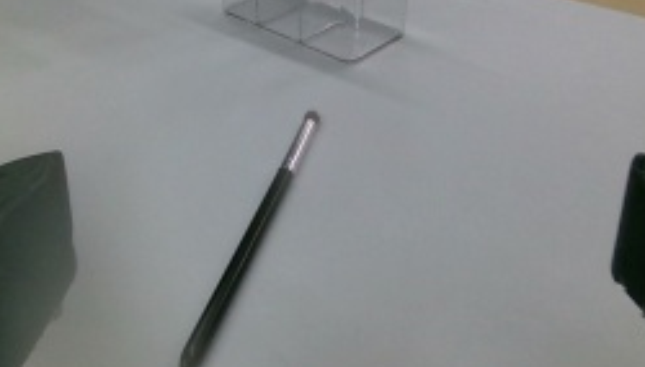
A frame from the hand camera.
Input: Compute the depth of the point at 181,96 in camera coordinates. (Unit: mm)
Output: 315
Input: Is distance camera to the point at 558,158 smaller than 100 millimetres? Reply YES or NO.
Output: NO
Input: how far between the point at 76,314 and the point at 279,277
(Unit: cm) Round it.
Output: 8
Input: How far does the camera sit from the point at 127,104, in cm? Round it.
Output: 31
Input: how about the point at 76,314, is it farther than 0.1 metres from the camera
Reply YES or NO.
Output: YES
